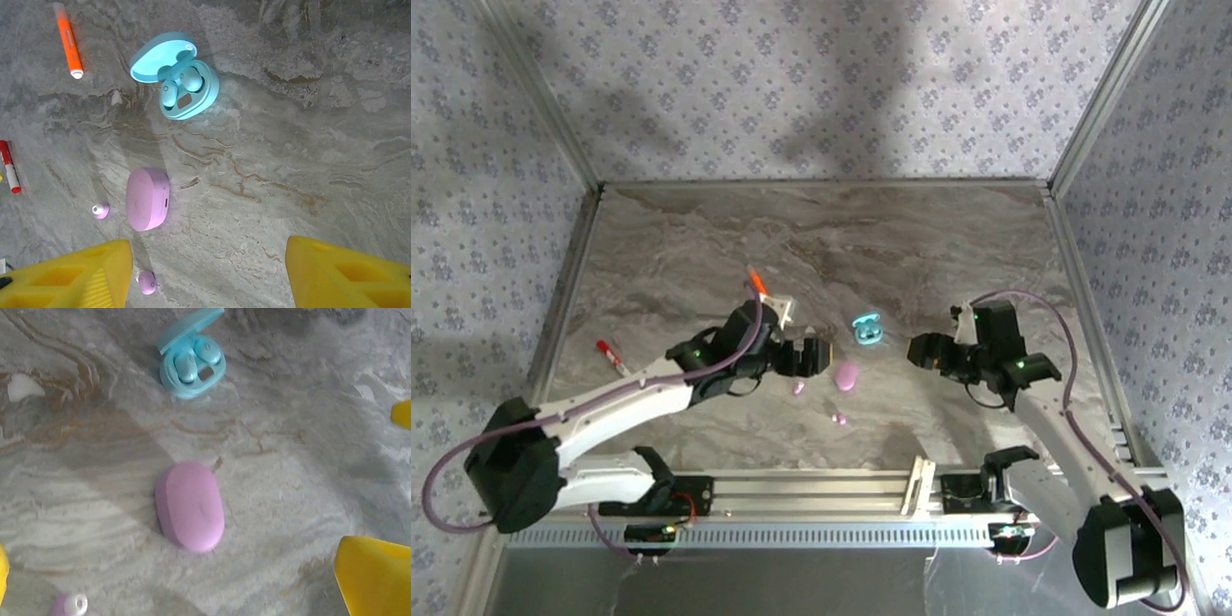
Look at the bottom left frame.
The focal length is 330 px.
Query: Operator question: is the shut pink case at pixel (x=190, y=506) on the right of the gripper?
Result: yes
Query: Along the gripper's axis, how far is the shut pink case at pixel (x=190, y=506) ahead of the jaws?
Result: Approximately 0.101 m.
